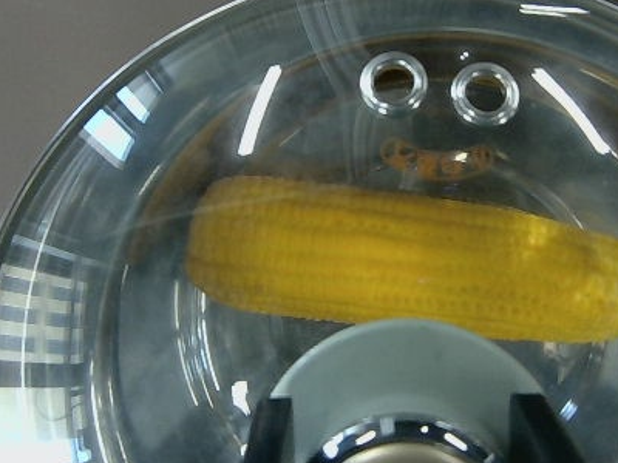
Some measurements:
### Pick whichever of the corn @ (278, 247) and the lid is closer to the fingertips.
corn

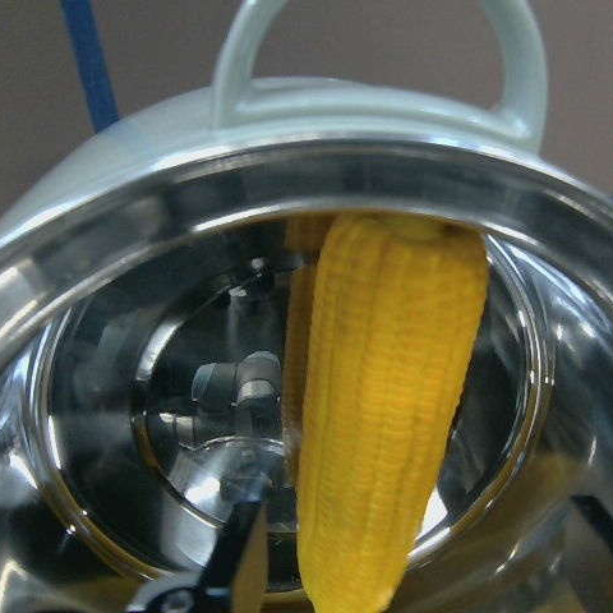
### Pick whichever of the pot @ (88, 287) and the corn @ (401, 284) is closer to the fingertips.
corn

